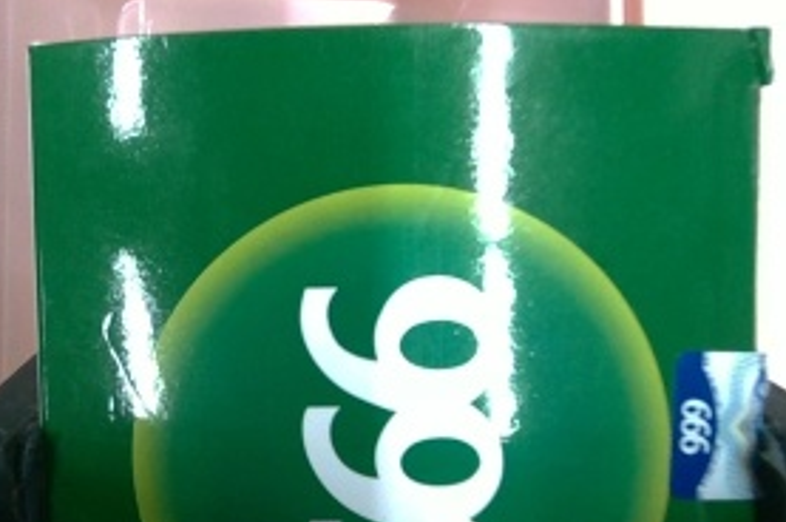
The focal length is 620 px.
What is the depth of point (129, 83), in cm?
6.4
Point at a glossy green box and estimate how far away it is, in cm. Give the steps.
Location: (395, 228)
Edge pixels: (43, 340), (753, 340)
Apparent size = 753 - 43 = 710 px
True size ≈ 7.6 cm
Distance = focal length × true size / apparent size = 620 × 7.6 / 710 = 6.6 cm
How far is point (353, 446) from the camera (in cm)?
6.5
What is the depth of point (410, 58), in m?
0.061
